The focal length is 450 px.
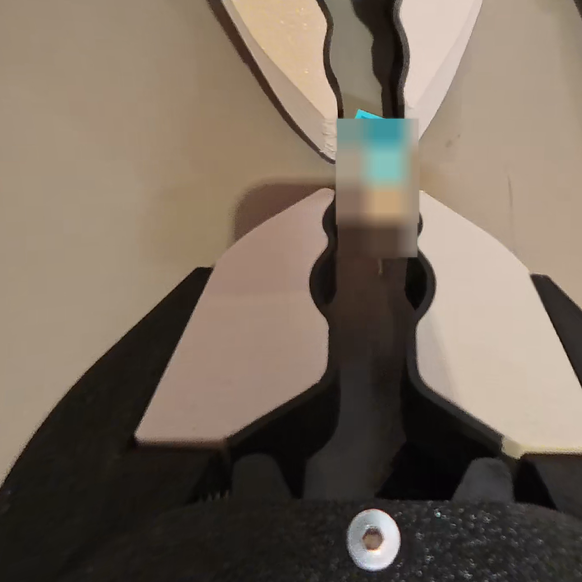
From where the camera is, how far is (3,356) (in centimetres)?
16.0

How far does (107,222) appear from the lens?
6.27 inches

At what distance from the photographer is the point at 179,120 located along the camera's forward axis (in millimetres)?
159

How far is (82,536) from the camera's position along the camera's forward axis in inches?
2.50

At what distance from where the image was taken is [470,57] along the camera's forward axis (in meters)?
0.147

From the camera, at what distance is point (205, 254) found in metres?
0.154

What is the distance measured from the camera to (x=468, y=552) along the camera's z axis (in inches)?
2.03

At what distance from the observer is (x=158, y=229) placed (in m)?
0.157

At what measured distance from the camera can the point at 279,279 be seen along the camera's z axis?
0.095m
